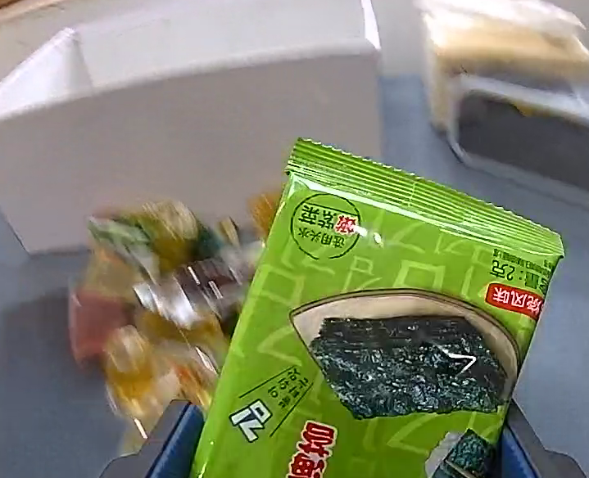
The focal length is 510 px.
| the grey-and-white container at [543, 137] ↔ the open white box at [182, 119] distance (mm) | 235 |
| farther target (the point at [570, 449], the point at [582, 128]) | point at [582, 128] |
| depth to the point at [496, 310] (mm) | 101 |
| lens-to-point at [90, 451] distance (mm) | 231 |
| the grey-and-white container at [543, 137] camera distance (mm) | 309 |
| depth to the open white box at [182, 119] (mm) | 287 |
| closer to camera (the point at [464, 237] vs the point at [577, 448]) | point at [464, 237] |
